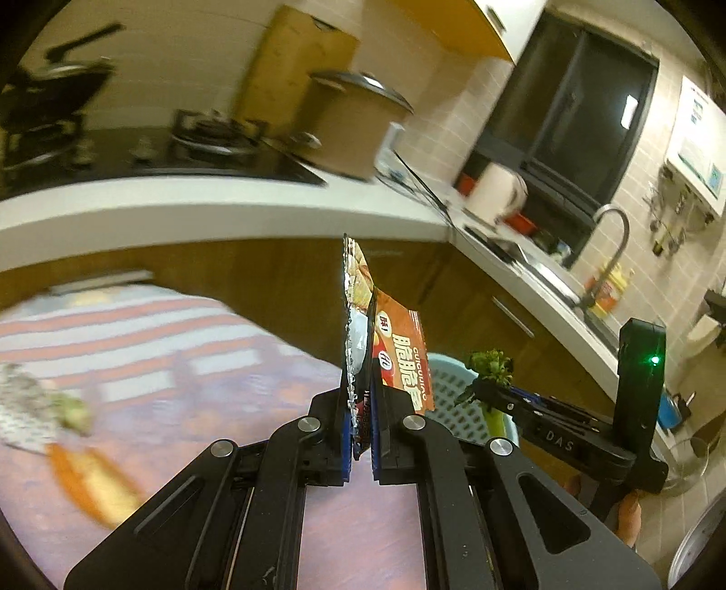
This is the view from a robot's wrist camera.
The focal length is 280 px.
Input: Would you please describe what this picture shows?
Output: A black two-fingered gripper holds a colourful packet above a table with a patterned cloth, in a kitchen with a stove, a large lidded pot and a sink along the counter.
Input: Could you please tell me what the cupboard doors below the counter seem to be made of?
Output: They seem to be made of wood or a wood-look material.
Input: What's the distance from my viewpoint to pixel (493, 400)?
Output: roughly 19.3 cm
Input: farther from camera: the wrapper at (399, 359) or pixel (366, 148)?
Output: pixel (366, 148)
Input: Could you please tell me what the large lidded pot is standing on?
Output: The large lidded pot is standing on the white kitchen counter.
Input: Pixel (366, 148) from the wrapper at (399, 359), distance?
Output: roughly 53.7 cm
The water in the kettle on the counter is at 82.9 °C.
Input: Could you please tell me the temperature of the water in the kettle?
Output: 82.9 °C
